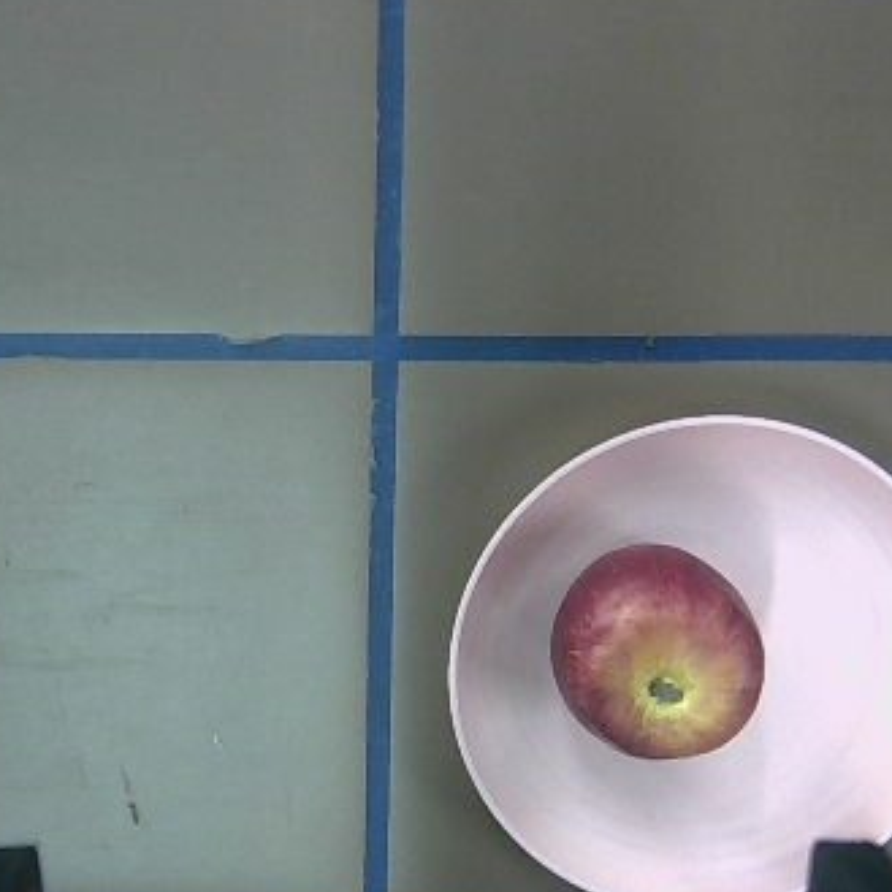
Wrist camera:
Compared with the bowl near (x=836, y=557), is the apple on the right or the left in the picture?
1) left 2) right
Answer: 1
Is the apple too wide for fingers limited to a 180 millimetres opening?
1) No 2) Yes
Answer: 1
